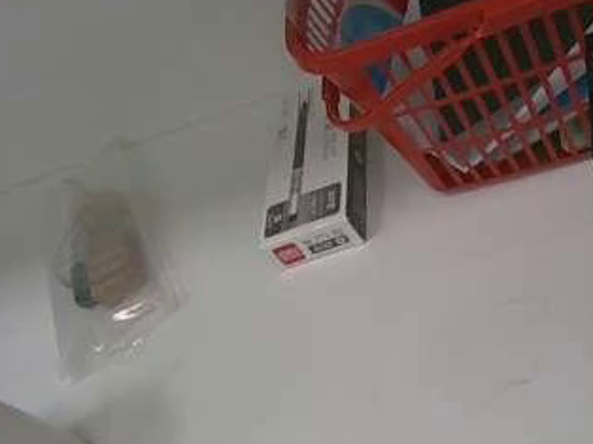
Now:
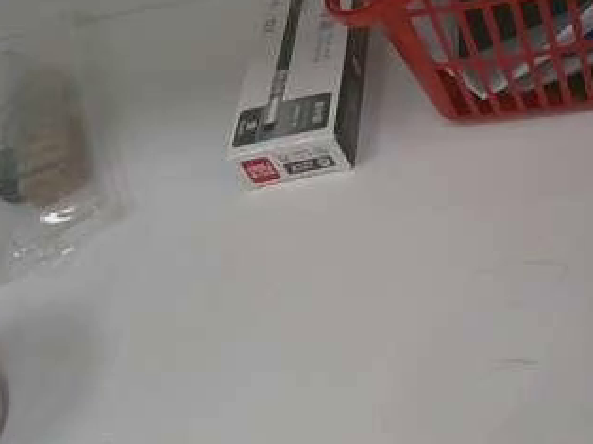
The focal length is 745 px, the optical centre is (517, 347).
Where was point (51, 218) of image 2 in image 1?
[122, 315]
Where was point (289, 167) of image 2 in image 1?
[313, 248]
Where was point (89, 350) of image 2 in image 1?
[166, 419]
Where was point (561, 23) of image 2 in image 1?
[518, 105]
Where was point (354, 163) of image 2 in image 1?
[365, 238]
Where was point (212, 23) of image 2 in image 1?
[235, 135]
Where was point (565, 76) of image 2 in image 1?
[529, 145]
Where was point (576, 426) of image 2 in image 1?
[566, 428]
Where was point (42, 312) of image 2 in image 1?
[123, 394]
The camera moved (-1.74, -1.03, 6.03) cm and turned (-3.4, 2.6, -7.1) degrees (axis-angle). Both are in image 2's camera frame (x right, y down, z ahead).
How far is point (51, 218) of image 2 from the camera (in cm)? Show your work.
Match in image 1: (122, 315)
Lens distortion: too large to triangulate
Estimated depth ≈ 38.0 cm
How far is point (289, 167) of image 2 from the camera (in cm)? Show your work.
Match in image 1: (313, 248)
Lens distortion: small
Corrected for the turn = (313, 248) rotated by (3.4, -2.6, 7.1) degrees = (291, 174)
Shift in y = 174 - 167 = 7 px, too small to triangulate
Estimated depth ≈ 35.3 cm
